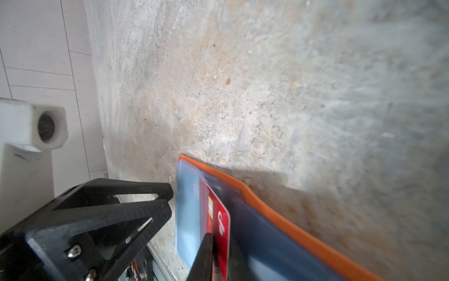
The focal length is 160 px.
Are you pointing at the red VIP credit card near (219, 219) closely enough that the miss is under 2.8 centimetres?
a) No
b) Yes
Answer:
b
distance from camera to the red VIP credit card near (219, 219)?
a) 9.2 centimetres
b) 4.5 centimetres
c) 3.2 centimetres
d) 6.5 centimetres
Answer:
a
